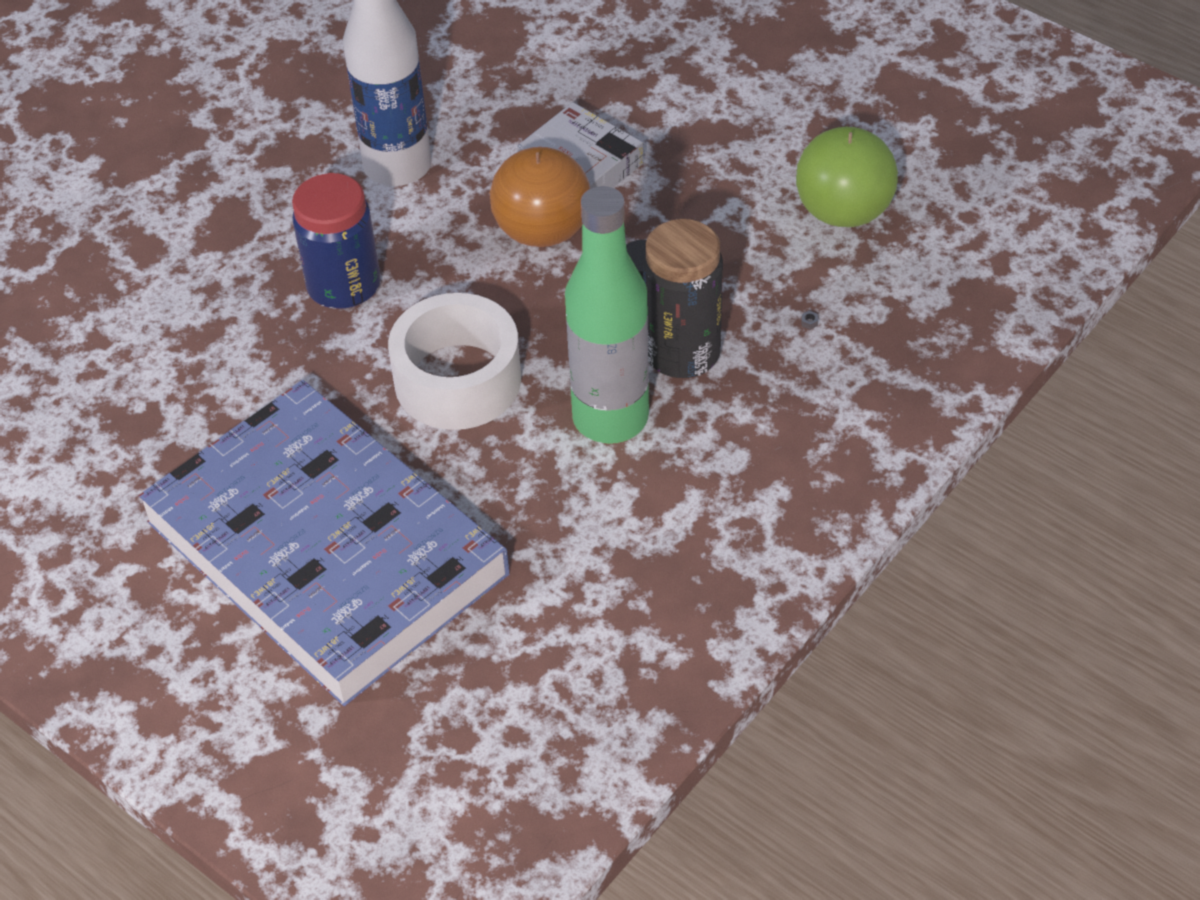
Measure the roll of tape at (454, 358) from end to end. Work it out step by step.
True size ~ 11.0 cm
Endpoints: (448, 294), (461, 428)
Size in the image = sqrt((461 - 448)**2 + (428 - 294)**2) = 135 px
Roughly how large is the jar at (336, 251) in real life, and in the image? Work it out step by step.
True size ~ 11.0 cm
Endpoints: (324, 174), (346, 307)
Size in the image = sqrt((346 - 324)**2 + (307 - 174)**2) = 135 px
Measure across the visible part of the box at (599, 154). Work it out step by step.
True size ~ 8.8 cm
Endpoints: (543, 126), (632, 171)
Size in the image = sqrt((632 - 543)**2 + (171 - 126)**2) = 100 px
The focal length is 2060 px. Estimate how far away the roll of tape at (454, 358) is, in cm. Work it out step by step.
Depth = focal length * true size / size in the image = 2060 * 11.0 / 135 = 167.9 cm
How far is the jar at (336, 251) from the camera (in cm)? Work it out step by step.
Depth = focal length * true size / size in the image = 2060 * 11.0 / 135 = 167.9 cm
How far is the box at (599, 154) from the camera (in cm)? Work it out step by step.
Depth = focal length * true size / size in the image = 2060 * 8.8 / 100 = 181.3 cm
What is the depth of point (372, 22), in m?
1.66
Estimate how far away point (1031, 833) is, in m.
2.36
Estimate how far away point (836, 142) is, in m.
1.69
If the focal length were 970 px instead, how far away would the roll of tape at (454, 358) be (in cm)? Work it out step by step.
Depth = focal length * true size / size in the image = 970 * 11.0 / 135 = 79.0 cm
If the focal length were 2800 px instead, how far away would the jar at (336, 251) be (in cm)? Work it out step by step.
Depth = focal length * true size / size in the image = 2800 * 11.0 / 135 = 228.1 cm
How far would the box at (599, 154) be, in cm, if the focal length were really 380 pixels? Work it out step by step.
Depth = focal length * true size / size in the image = 380 * 8.8 / 100 = 33.4 cm
